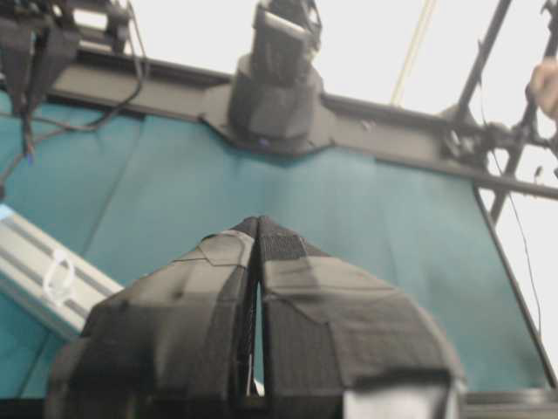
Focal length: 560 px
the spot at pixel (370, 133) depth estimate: 35 in.
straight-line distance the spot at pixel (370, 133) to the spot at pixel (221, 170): 11 in.
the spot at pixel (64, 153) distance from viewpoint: 27 in.
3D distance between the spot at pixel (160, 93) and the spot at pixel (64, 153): 8 in.
